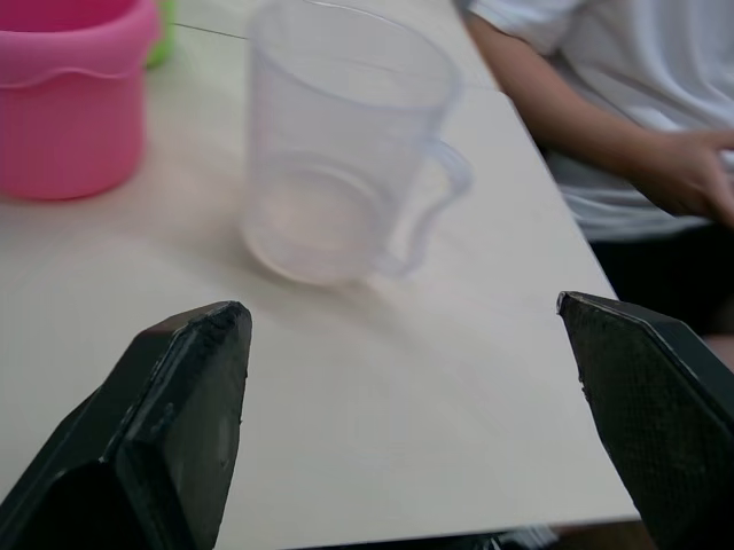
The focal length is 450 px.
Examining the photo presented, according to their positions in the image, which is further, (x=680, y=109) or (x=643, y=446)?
(x=680, y=109)

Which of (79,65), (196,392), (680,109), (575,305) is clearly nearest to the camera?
(196,392)

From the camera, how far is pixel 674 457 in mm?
64

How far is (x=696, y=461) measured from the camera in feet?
0.20

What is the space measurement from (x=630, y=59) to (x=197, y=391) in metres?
0.63

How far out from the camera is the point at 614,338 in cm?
7.8

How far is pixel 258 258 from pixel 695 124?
0.57 meters

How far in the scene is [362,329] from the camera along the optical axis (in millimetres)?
214

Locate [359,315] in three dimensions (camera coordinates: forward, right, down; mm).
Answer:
(219, -3, 20)

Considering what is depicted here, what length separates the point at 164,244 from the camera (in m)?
0.21

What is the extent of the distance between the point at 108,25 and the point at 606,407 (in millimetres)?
208

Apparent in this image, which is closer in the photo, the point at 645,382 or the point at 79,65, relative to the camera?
the point at 645,382

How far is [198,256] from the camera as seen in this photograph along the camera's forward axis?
0.21 meters

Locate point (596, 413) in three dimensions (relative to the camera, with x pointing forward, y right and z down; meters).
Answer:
(0.085, 0.044, 0.027)

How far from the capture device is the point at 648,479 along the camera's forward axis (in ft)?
0.23

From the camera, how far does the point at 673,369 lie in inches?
2.52

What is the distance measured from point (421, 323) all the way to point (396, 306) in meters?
0.01
